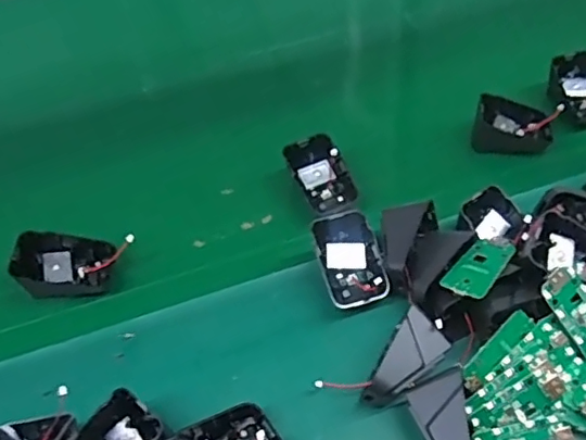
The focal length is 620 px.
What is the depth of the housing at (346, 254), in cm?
45.9
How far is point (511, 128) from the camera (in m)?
0.538
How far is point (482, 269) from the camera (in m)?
0.433
